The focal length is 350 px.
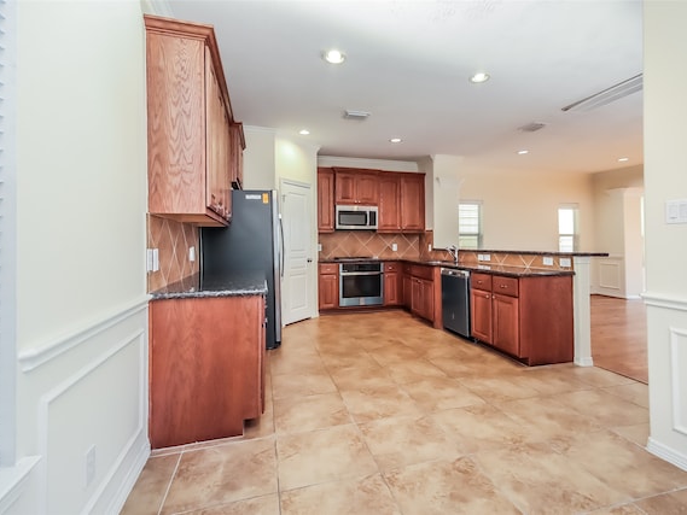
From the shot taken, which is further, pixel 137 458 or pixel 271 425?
pixel 271 425

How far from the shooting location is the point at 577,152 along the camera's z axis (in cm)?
544

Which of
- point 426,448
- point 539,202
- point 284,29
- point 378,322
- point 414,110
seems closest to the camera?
point 426,448

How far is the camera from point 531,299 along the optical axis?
3.02 m

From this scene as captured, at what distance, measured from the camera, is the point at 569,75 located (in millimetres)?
2949

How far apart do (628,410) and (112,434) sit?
2881 millimetres

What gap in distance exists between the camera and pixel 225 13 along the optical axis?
7.33 feet

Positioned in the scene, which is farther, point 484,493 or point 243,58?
point 243,58

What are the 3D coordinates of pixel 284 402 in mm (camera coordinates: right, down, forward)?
(-404, 1004, 2424)

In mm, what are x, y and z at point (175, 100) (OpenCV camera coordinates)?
(-898, -845, 1908)

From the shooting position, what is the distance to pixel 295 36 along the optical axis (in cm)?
245

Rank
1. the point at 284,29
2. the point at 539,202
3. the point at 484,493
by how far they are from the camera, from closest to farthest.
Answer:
the point at 484,493 < the point at 284,29 < the point at 539,202

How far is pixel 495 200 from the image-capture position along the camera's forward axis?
6831mm

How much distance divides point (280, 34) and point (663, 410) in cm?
319

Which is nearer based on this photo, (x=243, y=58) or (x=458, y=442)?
(x=458, y=442)

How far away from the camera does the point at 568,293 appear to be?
3.06 metres

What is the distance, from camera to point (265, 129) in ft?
14.4

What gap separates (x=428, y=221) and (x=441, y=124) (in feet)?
6.44

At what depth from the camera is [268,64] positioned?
2837mm

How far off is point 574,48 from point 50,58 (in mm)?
3149

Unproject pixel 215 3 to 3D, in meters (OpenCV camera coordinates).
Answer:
(-0.77, -1.55, 2.14)

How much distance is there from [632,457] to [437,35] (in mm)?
2791

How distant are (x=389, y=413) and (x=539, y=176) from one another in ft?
21.7
